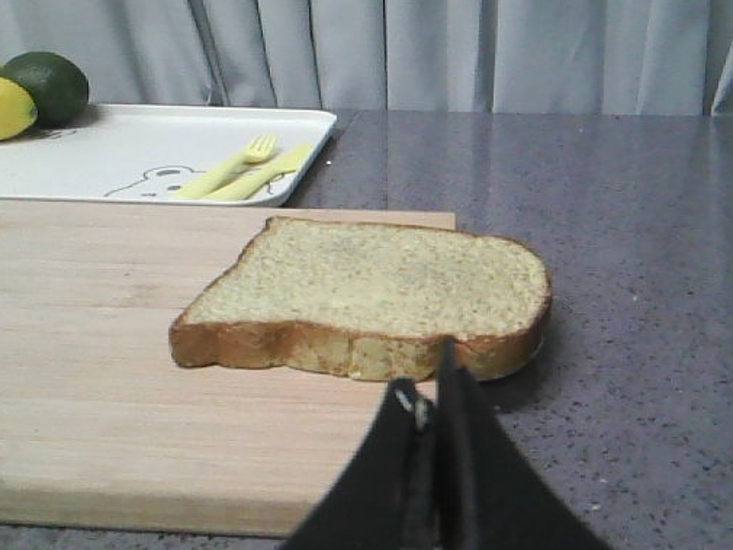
To place the cutting board @ (86, 431) at the brown crust @ (312, 346), which direction across the image would it travel, left or right? Answer: right
Starting at the brown crust @ (312, 346) in the picture, would you move down or up to reach the cutting board @ (86, 431)? Answer: down
